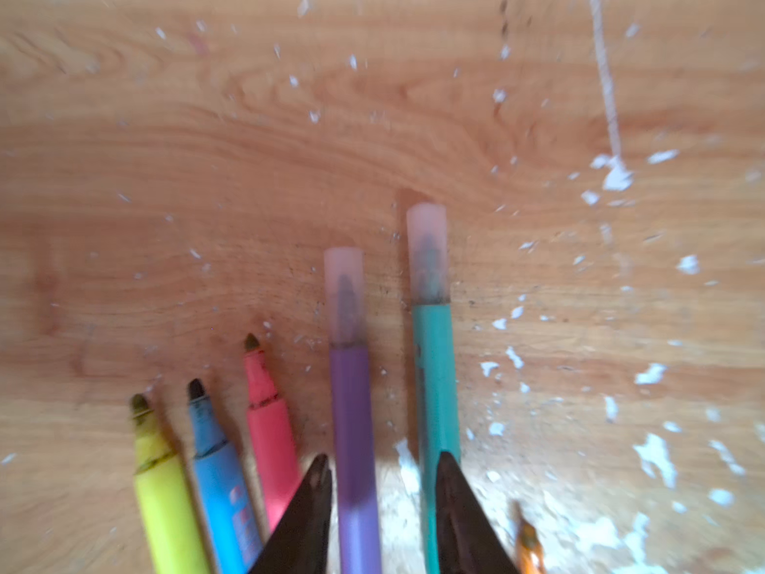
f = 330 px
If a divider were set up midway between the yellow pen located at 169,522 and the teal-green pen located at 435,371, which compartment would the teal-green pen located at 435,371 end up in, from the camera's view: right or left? right
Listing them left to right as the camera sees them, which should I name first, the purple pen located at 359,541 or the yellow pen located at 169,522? the yellow pen
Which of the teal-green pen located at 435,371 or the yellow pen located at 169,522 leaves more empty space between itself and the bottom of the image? the teal-green pen
